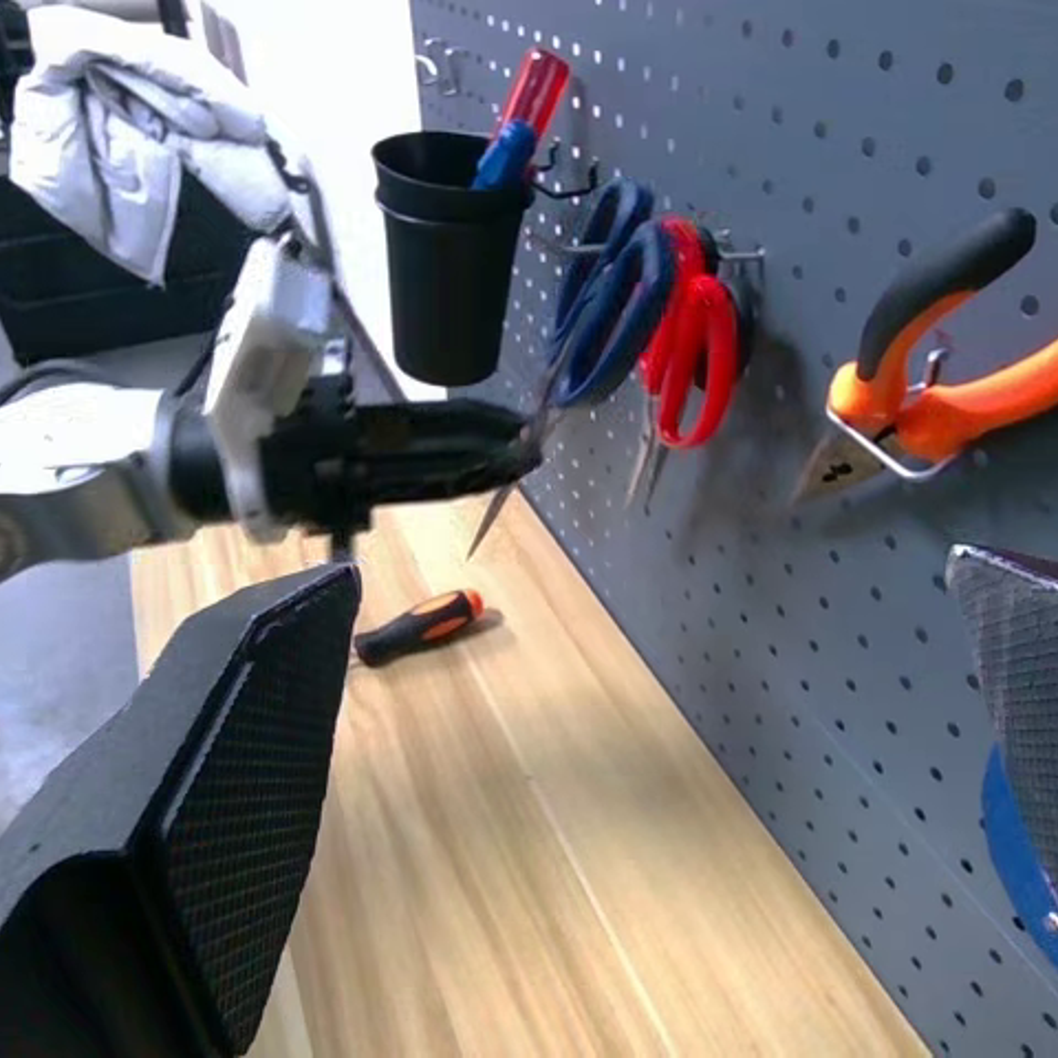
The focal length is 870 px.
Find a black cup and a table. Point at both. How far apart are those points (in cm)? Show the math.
Black cup: pixel (446, 254), depth ≈ 44.3 cm
Table: pixel (545, 884), depth ≈ 42.0 cm
Gap in the image plane ≈ 31.6 cm
Depth gap = 44.3 - 42.0 = 2.3 cm
Straight-line distance = √(gap in the image plane² + depth gap²) = √(31.6² + 2.3²) = 31.7 cm
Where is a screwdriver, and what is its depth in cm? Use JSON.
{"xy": [419, 627], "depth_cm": 54.7}
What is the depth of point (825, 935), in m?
0.396
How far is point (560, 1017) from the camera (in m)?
0.371
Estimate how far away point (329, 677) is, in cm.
9.3
